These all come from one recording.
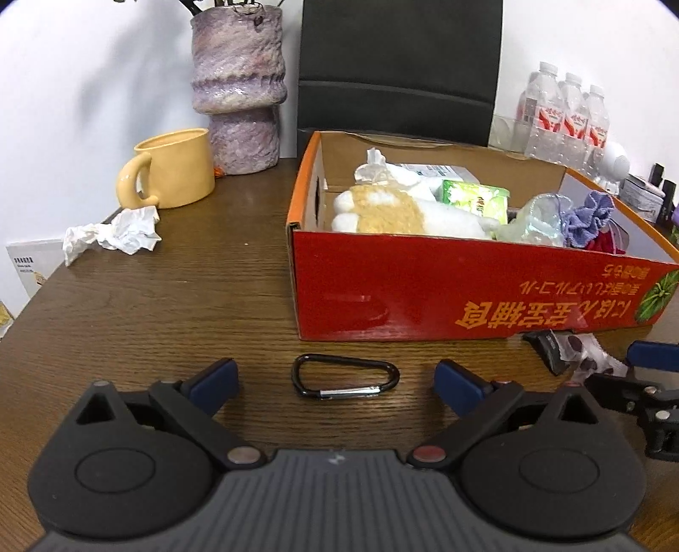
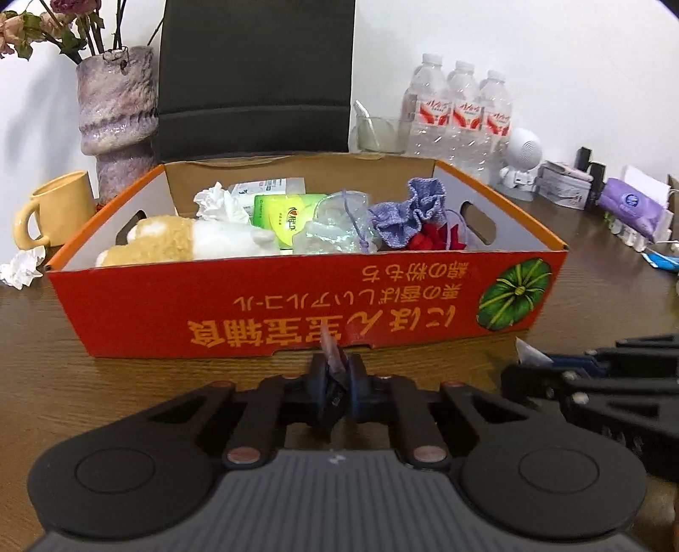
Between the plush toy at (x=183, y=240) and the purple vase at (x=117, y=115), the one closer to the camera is the plush toy.
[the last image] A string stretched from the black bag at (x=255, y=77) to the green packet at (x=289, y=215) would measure 21 centimeters.
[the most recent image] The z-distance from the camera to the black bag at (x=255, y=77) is 32 centimeters.
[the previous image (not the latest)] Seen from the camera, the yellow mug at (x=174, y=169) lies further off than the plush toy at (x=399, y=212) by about 11 centimeters.
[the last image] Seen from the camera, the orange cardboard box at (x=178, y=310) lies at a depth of 15 centimeters.
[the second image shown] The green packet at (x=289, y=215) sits 27 centimeters from the camera.
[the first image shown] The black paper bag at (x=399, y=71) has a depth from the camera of 32 centimeters.
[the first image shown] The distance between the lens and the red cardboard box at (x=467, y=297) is 15 centimeters.
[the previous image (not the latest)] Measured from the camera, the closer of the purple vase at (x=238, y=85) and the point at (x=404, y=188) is the point at (x=404, y=188).
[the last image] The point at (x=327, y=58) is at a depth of 31 centimeters.
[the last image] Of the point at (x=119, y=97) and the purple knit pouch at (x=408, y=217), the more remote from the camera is the point at (x=119, y=97).
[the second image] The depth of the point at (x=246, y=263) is 14 centimeters.
